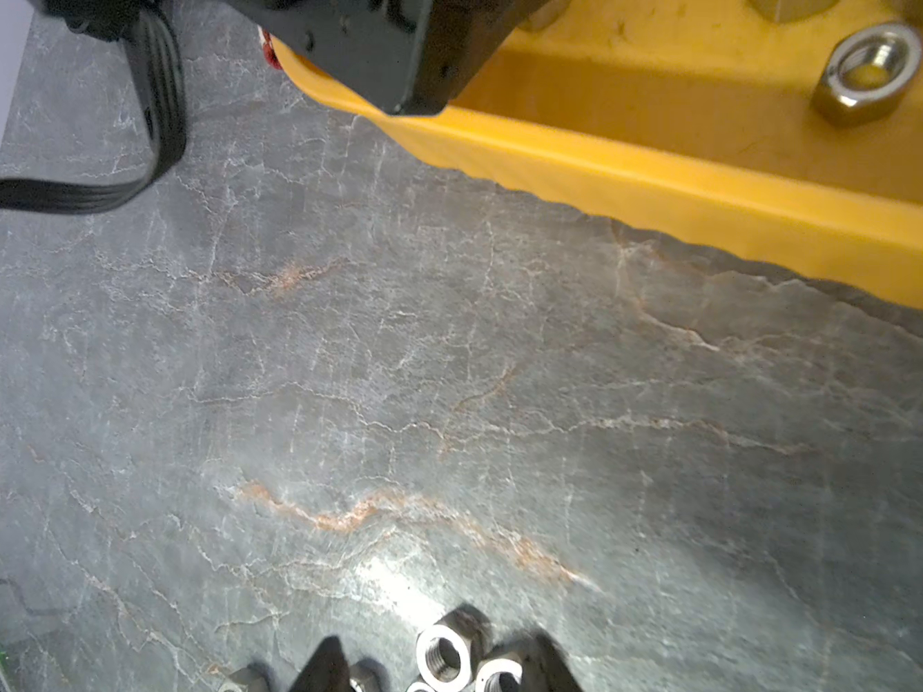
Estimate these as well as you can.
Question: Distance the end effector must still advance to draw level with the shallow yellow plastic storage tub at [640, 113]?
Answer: 0.109m

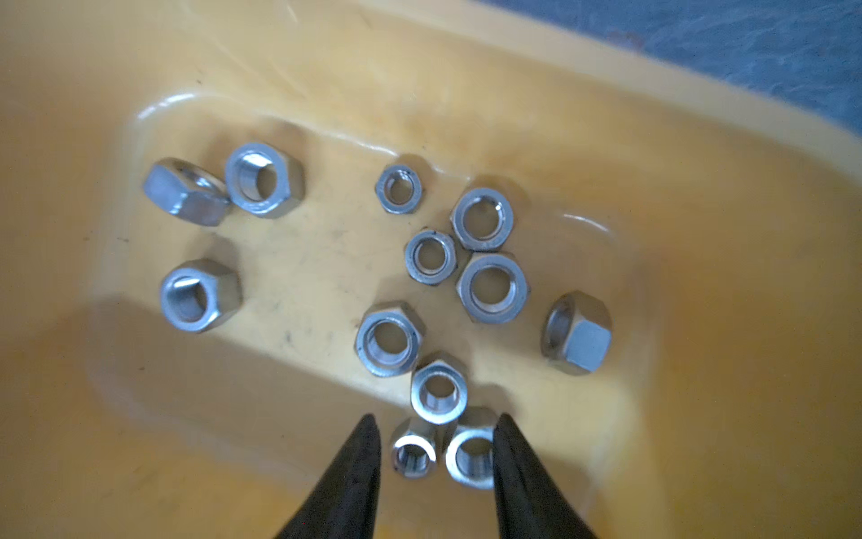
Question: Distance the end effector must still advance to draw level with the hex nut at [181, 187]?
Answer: 0.035m

